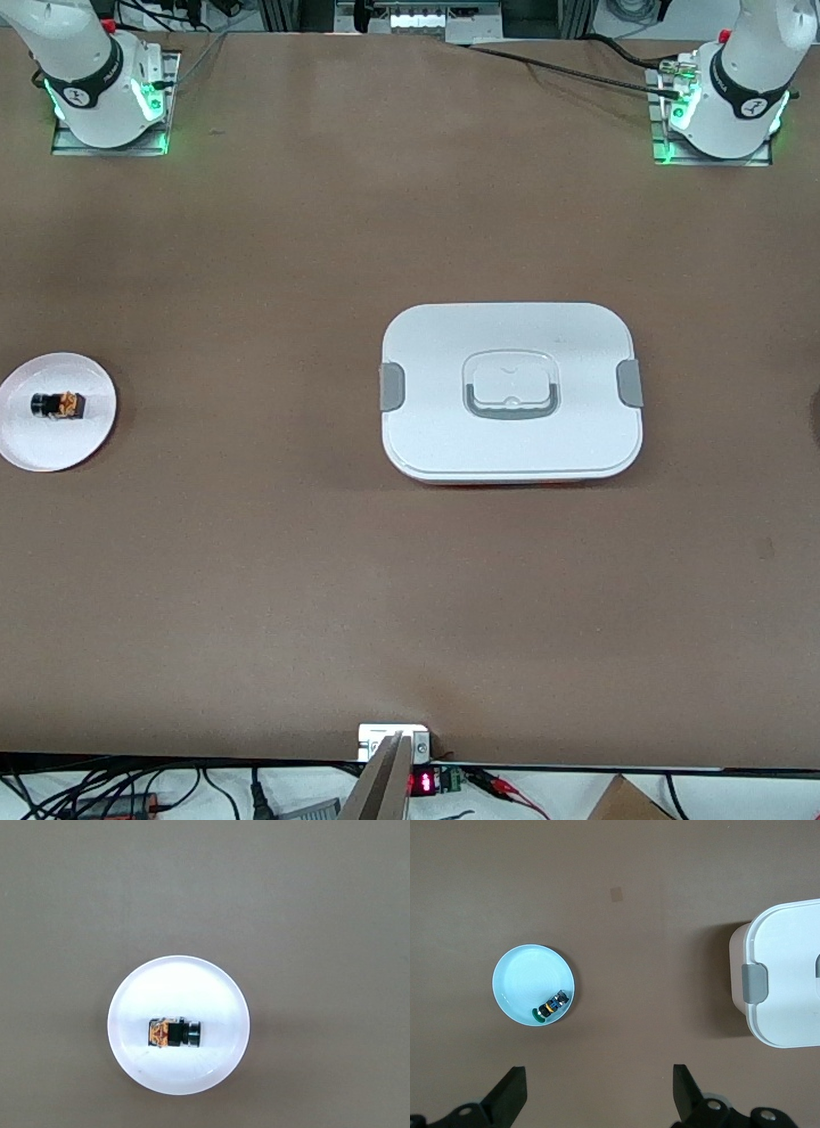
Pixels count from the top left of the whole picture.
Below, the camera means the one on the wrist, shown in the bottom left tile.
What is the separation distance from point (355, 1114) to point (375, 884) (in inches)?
12.45

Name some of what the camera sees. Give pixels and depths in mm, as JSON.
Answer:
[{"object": "orange switch", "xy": [174, 1032], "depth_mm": 500}, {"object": "plate", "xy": [174, 986], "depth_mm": 524}]

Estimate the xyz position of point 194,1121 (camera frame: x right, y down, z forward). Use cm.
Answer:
(-1.4, 20.6, 53.9)

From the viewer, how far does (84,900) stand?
518 millimetres

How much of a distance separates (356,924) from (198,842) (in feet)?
0.76

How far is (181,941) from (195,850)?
0.383ft

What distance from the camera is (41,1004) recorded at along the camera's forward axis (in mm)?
522

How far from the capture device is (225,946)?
0.53 metres

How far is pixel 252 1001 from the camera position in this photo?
0.53 m

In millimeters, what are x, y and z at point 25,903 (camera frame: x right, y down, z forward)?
(-232, -90, 515)

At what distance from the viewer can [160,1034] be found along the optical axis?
50.2 centimetres

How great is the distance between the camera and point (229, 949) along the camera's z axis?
0.53 metres

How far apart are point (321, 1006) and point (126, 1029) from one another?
10.34 inches

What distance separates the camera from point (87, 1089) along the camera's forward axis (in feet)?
1.74

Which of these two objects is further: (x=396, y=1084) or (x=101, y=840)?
(x=396, y=1084)

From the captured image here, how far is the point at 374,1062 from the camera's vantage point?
54.5 cm
